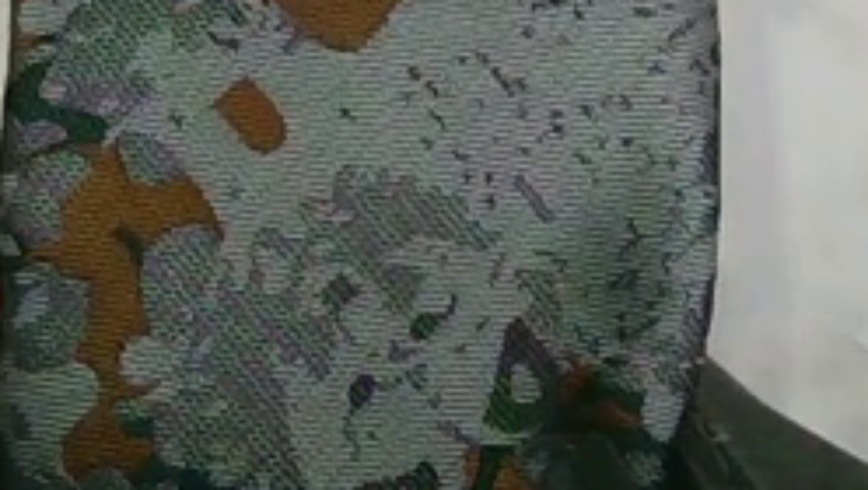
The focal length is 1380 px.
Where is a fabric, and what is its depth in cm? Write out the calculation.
Position in the image: (358, 187)
Edge pixels: (8, 398), (687, 398)
Size in pixels = 687 - 8 = 679 px
Real size: about 5.0 cm
Depth = focal length * real size / size in pixels = 1380 * 5.0 / 679 = 10.2 cm
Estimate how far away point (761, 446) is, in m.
0.098
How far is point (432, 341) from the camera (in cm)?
10.1
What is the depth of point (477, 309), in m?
0.101
